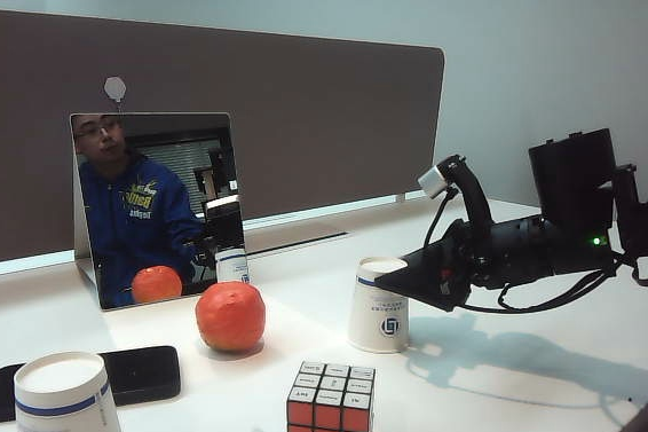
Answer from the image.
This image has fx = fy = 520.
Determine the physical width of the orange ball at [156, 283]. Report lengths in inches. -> 2.4 in
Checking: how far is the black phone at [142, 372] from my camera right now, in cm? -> 47.6 cm
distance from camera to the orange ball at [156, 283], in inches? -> 25.8 in
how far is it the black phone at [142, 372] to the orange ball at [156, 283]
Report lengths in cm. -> 19.8 cm
